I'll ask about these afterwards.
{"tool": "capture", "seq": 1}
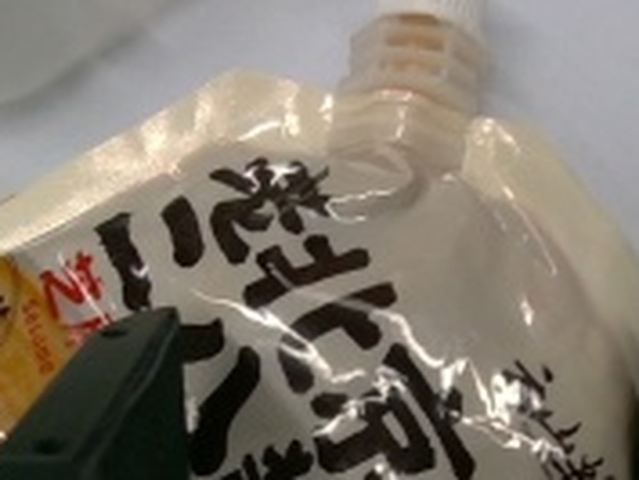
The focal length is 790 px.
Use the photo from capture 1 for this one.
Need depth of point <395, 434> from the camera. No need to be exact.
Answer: 94 mm
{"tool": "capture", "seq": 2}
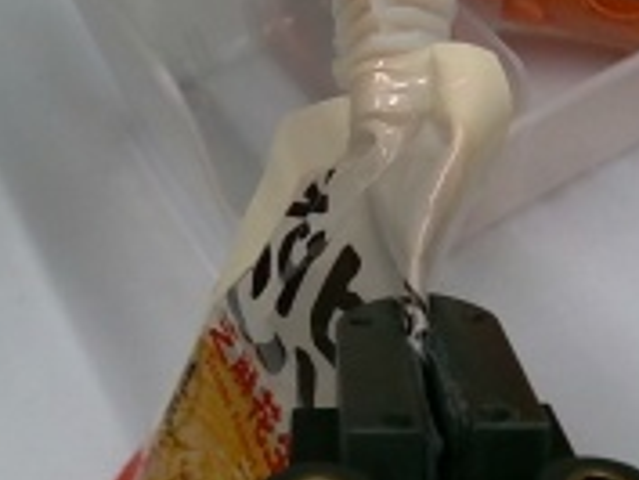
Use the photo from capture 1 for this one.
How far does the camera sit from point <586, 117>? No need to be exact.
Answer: 128 mm
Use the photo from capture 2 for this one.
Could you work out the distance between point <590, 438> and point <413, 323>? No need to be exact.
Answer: 122 mm
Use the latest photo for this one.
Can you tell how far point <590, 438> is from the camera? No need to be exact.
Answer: 204 mm
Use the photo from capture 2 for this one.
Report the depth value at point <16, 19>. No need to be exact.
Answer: 341 mm
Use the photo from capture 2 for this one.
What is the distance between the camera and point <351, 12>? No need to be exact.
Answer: 143 mm
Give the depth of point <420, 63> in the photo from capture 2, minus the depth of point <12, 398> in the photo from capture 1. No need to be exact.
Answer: 22 mm
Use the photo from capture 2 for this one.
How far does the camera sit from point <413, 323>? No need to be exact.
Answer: 106 mm
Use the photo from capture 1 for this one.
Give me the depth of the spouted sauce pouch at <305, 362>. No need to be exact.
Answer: 99 mm
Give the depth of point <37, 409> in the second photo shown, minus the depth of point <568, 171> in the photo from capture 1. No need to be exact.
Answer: 108 mm
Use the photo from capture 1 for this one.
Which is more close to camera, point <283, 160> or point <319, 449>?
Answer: Point <319, 449>
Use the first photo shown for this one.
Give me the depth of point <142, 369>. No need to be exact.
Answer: 77 mm
